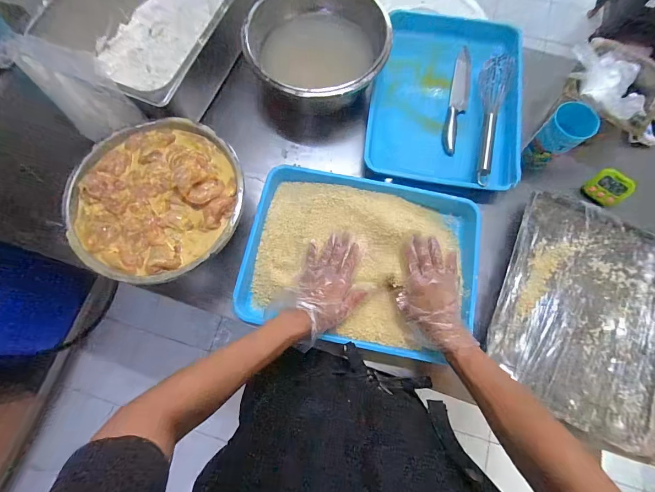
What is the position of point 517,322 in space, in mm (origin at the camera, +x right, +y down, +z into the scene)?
(323, 130, 537)

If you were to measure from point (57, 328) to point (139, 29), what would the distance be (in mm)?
1027

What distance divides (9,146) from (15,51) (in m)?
0.45

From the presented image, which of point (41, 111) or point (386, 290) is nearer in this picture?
point (386, 290)

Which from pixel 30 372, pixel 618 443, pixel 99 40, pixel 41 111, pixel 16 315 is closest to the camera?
pixel 618 443

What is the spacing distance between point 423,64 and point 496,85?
16.4 cm

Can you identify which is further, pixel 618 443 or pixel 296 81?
pixel 296 81

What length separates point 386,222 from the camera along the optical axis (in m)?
0.56

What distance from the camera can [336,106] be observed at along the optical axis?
0.64m

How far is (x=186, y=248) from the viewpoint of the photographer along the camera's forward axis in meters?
0.51

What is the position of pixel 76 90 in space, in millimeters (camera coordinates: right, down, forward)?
(-422, -261, 528)

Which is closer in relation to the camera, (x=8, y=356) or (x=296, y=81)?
(x=296, y=81)

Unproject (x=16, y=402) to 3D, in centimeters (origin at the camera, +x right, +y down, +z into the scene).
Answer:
(-104.1, 52.5, 105.3)

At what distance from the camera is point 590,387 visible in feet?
1.69

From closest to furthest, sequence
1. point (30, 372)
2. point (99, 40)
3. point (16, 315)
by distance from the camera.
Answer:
point (99, 40) → point (16, 315) → point (30, 372)

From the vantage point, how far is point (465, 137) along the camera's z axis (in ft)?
2.16

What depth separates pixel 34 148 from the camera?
2.776 ft

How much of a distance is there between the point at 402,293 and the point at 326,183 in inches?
10.03

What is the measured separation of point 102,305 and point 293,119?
1083 millimetres

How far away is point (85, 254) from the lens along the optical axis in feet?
1.58

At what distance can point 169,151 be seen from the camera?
54.8 centimetres

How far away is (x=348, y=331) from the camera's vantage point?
20.61 inches

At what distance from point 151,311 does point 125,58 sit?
0.96 meters
